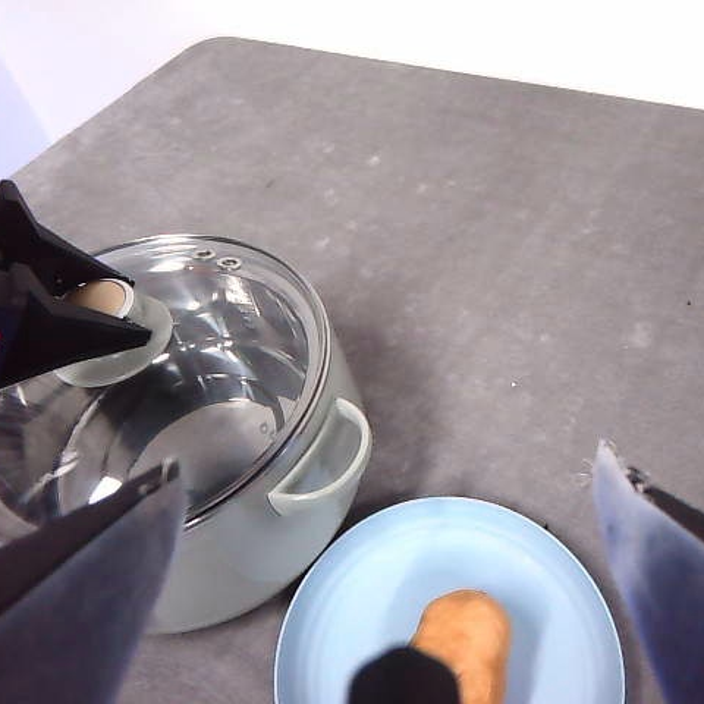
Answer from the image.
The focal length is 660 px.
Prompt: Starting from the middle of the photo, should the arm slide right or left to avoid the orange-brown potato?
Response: left

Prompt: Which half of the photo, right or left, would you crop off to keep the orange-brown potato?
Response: left

